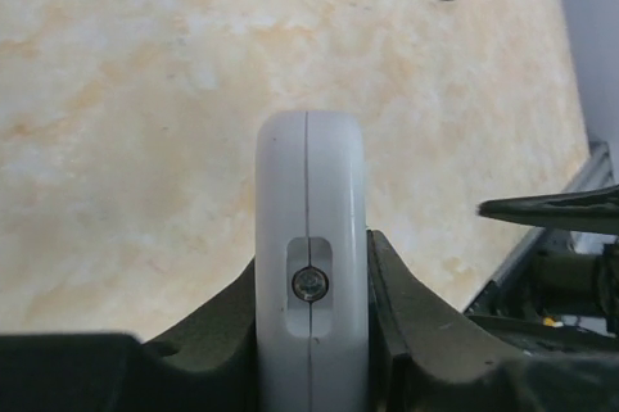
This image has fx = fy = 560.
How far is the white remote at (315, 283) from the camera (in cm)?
9.2
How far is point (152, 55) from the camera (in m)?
0.262
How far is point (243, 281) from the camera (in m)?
0.112
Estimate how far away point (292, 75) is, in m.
0.331
